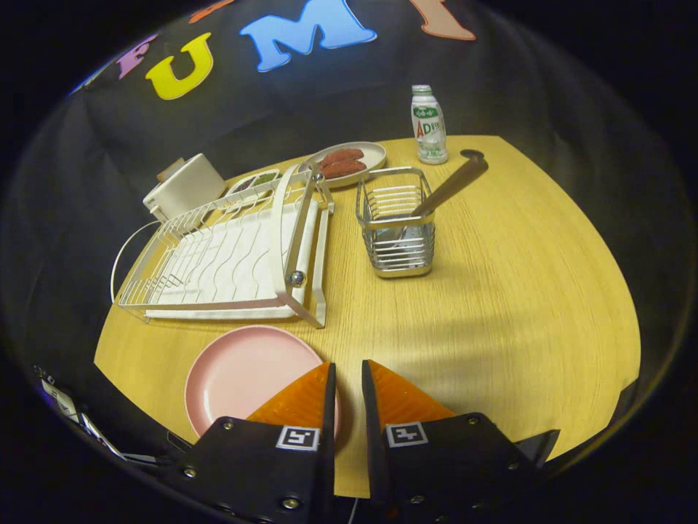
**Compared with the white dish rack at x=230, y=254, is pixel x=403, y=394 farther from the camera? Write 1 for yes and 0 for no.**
0

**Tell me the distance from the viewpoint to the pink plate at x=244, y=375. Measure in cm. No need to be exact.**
Approximately 21cm.

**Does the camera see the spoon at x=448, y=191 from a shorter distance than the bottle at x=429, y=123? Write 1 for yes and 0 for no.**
1

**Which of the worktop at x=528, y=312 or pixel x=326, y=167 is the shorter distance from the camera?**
The worktop at x=528, y=312.

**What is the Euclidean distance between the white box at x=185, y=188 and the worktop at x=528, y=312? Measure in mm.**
Approximately 706mm.

